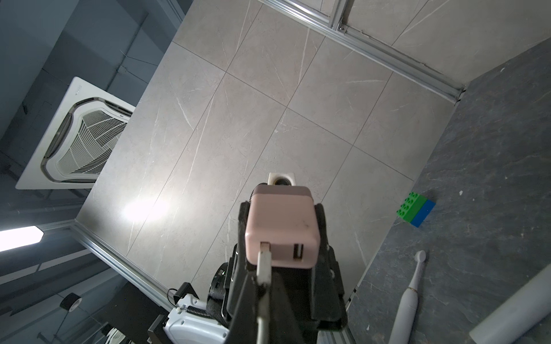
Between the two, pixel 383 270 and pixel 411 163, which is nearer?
pixel 383 270

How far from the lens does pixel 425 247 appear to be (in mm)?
396

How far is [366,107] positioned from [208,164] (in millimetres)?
561

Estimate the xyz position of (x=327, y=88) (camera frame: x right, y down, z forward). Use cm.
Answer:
(21.1, -26.6, 65.6)

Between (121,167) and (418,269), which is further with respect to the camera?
(121,167)

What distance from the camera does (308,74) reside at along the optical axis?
0.66m

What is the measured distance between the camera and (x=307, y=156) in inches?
25.37

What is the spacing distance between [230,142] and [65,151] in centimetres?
164.5

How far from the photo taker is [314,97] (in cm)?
65.7

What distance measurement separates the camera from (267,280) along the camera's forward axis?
0.08 m

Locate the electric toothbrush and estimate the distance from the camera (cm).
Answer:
[408,300], 35.2 cm

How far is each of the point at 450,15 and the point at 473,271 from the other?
1.731 feet

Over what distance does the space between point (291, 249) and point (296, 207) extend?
0.02 metres

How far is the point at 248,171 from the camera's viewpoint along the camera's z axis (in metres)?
0.66

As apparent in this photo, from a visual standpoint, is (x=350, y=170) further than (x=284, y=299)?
Yes

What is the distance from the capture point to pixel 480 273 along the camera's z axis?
0.939 feet

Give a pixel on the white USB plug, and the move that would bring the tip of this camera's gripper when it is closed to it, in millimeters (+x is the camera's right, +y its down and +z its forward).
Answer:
(264, 253), offset (-1, -14, -2)

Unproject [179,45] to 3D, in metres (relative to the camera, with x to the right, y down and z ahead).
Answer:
(-0.314, -0.437, 0.710)

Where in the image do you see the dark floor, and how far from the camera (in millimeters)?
(492, 149), 368 millimeters

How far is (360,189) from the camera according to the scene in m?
0.62

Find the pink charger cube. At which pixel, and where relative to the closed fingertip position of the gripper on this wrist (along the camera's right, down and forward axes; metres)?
(280, 226), offset (0.007, -0.024, 0.006)
